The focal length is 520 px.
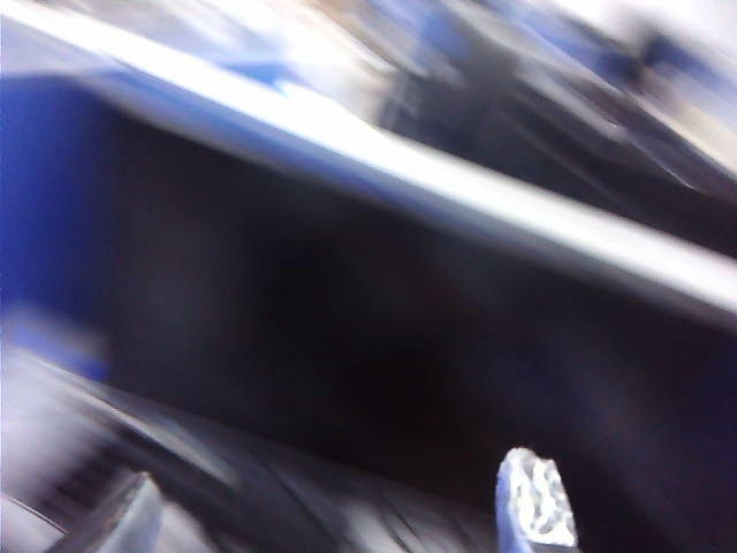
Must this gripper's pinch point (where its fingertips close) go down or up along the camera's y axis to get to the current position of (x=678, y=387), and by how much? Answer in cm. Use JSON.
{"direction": "down", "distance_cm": 5.2}

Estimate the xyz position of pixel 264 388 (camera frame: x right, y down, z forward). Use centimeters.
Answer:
(-11.2, 11.5, 53.0)

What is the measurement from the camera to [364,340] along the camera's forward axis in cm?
46.9

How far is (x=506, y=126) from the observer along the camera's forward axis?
844mm

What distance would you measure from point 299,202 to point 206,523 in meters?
0.398

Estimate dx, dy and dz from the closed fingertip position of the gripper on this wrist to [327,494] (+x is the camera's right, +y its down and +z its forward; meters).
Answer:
(-0.043, 0.204, 0.480)

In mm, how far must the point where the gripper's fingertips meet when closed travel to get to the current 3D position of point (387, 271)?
341

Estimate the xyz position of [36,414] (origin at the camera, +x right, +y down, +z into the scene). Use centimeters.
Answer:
(-42.0, 17.3, 65.1)

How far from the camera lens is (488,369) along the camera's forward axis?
1.473 feet

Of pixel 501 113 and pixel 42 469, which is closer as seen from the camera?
pixel 42 469

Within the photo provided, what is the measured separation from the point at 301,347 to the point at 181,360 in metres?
0.144

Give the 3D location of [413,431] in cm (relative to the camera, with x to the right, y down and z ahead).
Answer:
(3.7, 15.0, 50.2)

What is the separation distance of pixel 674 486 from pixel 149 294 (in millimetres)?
510

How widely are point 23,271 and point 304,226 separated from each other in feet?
1.716

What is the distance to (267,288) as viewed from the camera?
0.471m

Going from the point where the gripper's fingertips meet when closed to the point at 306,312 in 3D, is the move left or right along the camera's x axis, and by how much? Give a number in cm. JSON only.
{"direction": "left", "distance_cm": 5.2}

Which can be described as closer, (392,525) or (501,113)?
(392,525)

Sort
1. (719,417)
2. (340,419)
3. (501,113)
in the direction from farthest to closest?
(501,113)
(340,419)
(719,417)

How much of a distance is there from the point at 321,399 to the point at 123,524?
16.99 inches

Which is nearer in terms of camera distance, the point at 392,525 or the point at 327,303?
the point at 327,303

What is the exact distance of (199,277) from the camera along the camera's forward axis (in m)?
0.488

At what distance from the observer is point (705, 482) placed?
442 mm

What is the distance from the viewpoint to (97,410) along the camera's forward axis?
24.80 inches

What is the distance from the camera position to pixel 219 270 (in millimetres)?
478

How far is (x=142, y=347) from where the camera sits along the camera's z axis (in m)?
0.555

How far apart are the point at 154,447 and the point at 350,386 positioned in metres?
0.283

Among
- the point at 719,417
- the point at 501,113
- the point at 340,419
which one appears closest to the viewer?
the point at 719,417
